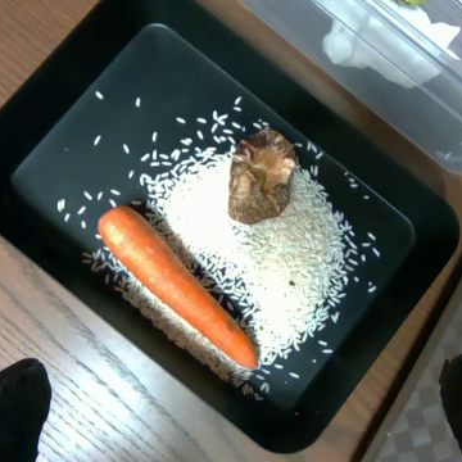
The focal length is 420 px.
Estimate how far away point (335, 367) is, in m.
0.275
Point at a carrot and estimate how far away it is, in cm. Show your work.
Position in the image: (134, 241)
Opposite edges: (105, 213), (257, 365)
Size in pixels = √((257 - 105)² + (365 - 213)²) = 215 px
Physical size ≈ 13.5 cm
Distance = focal length · physical size / size in pixels = 420 · 13.5 / 215 = 26.4 cm
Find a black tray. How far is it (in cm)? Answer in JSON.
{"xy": [148, 50], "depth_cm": 29.6}
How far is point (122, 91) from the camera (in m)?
0.292
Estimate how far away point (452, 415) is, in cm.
9.3
